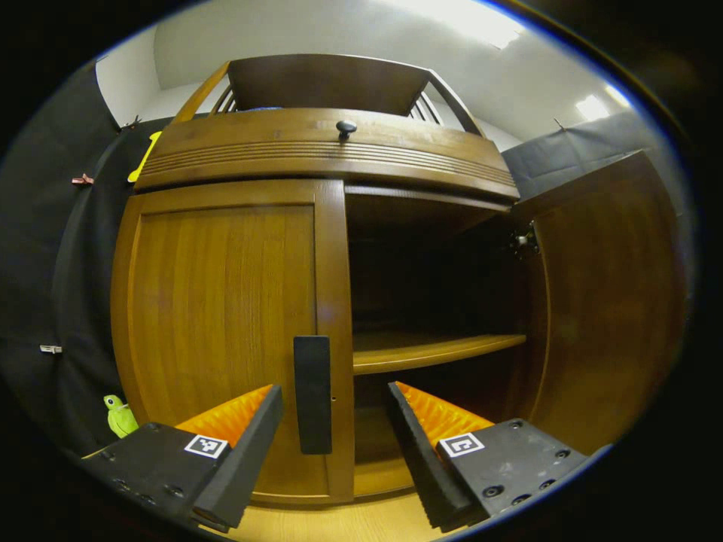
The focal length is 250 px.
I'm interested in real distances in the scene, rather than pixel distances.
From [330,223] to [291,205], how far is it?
0.153 feet

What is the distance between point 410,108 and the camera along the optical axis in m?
0.662

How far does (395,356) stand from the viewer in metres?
0.268

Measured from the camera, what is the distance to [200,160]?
21.7cm

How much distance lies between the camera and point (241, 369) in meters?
0.192

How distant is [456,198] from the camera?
29.9 centimetres

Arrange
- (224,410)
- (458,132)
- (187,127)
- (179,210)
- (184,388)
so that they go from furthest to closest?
1. (458,132)
2. (187,127)
3. (179,210)
4. (184,388)
5. (224,410)

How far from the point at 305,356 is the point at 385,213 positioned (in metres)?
0.249

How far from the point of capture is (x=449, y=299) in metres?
0.521

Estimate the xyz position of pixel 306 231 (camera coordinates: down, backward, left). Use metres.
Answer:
(-0.045, -0.231, 0.054)

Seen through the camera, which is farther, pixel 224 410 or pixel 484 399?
pixel 484 399

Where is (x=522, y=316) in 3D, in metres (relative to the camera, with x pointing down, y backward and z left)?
(0.080, -0.316, -0.259)

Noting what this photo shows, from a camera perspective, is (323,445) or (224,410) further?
(323,445)

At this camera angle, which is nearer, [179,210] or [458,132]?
[179,210]

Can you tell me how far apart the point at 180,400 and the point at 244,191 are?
0.887 feet

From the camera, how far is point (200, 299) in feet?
0.636

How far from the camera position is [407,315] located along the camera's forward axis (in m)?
0.580

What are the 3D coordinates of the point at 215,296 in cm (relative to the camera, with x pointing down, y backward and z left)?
(2.8, -19.8, 13.8)

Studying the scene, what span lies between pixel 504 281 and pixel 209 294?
42.4 cm

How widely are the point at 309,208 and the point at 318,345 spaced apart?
0.502 ft

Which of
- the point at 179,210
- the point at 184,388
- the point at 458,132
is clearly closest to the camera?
the point at 184,388

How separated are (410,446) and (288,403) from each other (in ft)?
0.513

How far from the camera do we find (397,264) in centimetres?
59.6
